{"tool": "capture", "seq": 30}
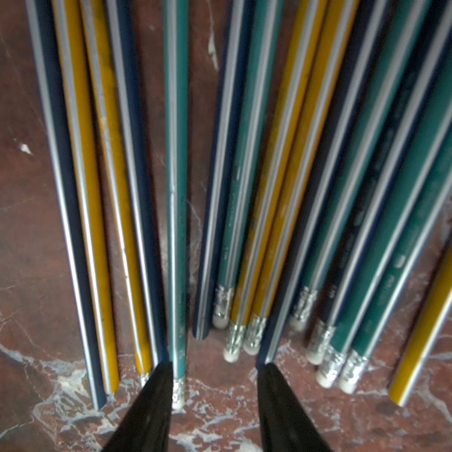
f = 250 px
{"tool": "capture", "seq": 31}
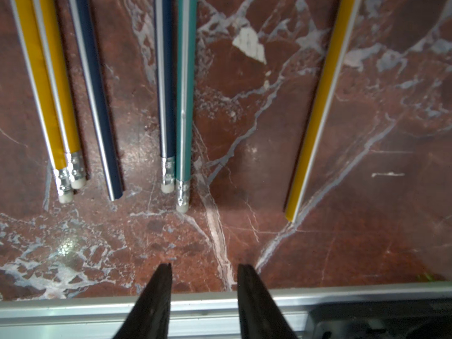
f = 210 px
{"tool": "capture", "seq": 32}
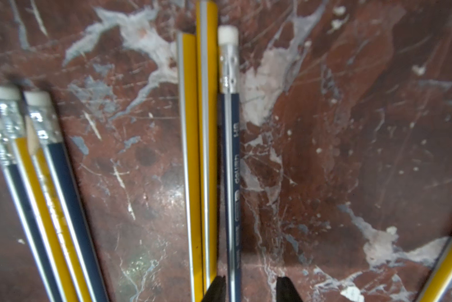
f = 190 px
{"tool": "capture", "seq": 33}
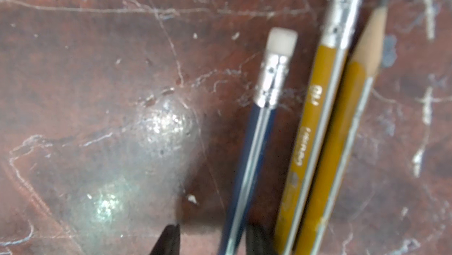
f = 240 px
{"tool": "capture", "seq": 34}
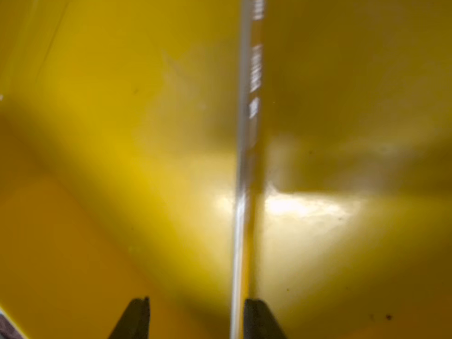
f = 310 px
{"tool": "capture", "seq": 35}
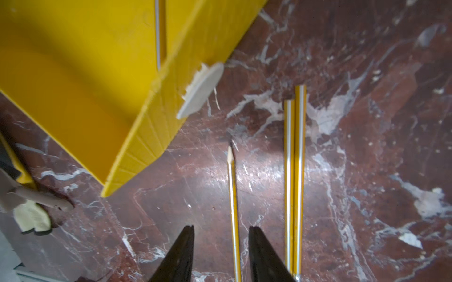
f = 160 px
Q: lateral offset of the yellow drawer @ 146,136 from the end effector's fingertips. Left 4.7 cm
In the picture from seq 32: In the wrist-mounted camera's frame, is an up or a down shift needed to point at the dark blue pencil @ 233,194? Up
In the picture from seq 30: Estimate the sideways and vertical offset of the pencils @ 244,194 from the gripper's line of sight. Right 0.9 cm / up 5.9 cm
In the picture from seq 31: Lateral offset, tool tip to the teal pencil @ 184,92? Left 0.9 cm
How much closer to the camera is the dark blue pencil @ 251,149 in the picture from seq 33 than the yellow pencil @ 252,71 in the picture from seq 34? 3.0 cm
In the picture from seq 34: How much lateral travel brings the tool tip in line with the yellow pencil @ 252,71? Right 1.9 cm
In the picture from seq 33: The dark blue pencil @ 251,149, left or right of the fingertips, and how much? Right 1.2 cm
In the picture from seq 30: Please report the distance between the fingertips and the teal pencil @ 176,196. 6.3 cm
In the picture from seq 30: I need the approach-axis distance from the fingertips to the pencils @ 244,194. 1.8 cm
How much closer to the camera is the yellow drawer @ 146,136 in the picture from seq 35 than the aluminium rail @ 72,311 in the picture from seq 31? 5.8 cm
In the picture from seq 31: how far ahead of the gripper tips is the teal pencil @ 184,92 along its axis 3.2 cm
